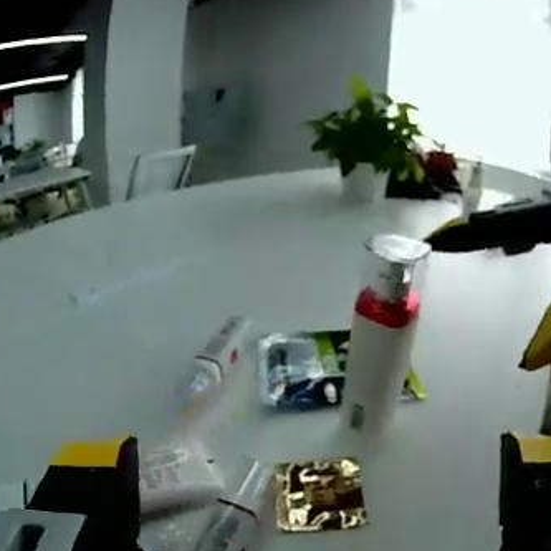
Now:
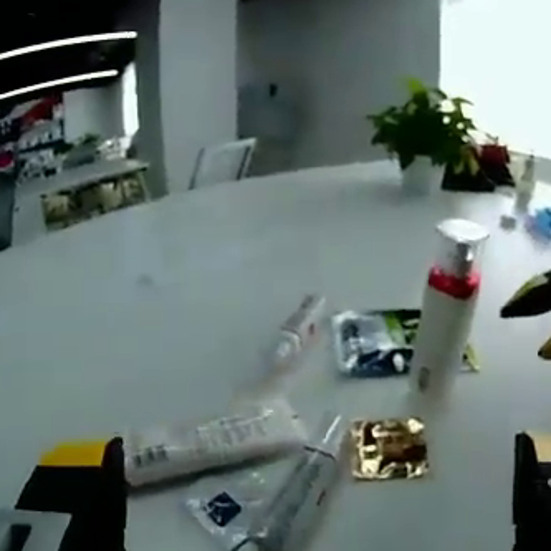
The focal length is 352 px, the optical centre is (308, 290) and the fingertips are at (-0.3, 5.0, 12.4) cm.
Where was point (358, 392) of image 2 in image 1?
[285, 429]
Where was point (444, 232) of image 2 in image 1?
[375, 250]
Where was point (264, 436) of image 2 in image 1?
[177, 484]
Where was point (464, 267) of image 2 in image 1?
[400, 289]
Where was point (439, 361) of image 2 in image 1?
[374, 393]
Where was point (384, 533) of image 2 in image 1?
out of view
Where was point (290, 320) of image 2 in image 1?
[209, 347]
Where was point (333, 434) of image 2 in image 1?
[250, 484]
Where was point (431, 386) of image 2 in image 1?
[365, 421]
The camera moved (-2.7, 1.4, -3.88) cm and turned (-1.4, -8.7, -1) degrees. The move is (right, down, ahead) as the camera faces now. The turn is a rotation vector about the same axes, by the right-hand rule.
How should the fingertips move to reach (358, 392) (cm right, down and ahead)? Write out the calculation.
Match in image 1: (285, 429)
Lens distortion: too large to triangulate
Depth ≈ 32.4 cm
Right of the camera ≈ 4.8 cm
Down from the camera ≈ 9.8 cm
From the fingertips = (right, down, depth) - fingertips = (4.8, 9.8, 32.4) - (-0.3, 5.0, 12.4) = (5.1, 4.8, 20.0) cm
Between the fingers? no
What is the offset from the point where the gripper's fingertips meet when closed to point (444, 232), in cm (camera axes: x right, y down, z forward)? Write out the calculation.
Match in image 1: (375, 250)
Lens distortion: too large to triangulate
Depth ≈ 24.2 cm
Right of the camera ≈ 10.0 cm
Down from the camera ≈ -4.2 cm
From the fingertips = (right, down, depth) - fingertips = (10.0, -4.2, 24.2) - (-0.3, 5.0, 12.4) = (10.3, -9.2, 11.8) cm
Between the fingers? no
